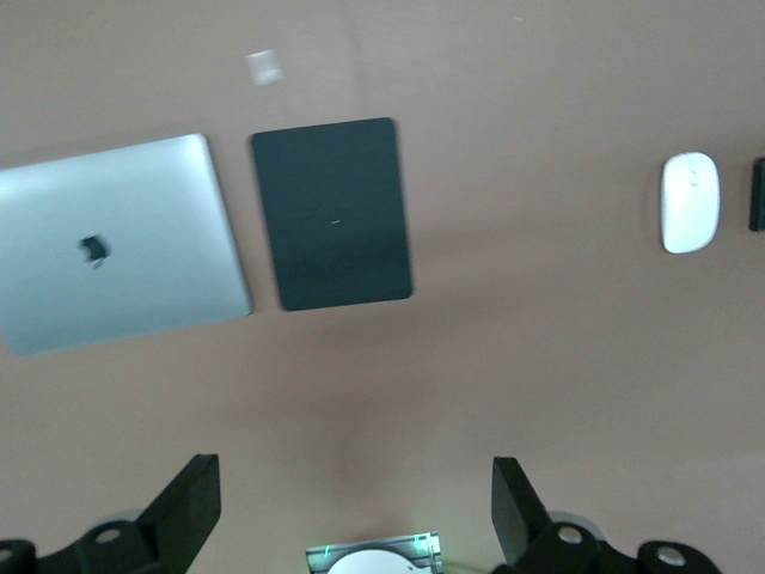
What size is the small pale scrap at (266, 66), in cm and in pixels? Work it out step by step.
Real span ≈ 3.0 cm
Edge pixels: (250, 72), (277, 63)
Apparent span = √((277 − 250)² + (72 − 63)²) = 28 px
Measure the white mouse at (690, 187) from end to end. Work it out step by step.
Real span ≈ 11.2 cm
Edge pixels: (690, 153), (690, 251)
Apparent span = 251 − 153 = 98 px
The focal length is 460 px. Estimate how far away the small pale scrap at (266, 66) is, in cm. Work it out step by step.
Distance = focal length × real span / apparent span = 460 × 3.0 / 28 = 49.3 cm
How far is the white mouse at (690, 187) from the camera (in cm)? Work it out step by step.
Distance = focal length × real span / apparent span = 460 × 11.2 / 98 = 52.6 cm
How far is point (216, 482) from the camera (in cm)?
14.9
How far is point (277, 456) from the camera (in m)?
0.627
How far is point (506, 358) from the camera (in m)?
0.589
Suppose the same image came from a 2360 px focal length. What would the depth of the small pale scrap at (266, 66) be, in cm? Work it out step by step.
Distance = focal length × real span / apparent span = 2360 × 3.0 / 28 = 252.9 cm
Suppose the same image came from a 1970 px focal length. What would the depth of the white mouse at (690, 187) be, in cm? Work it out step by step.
Distance = focal length × real span / apparent span = 1970 × 11.2 / 98 = 225.1 cm
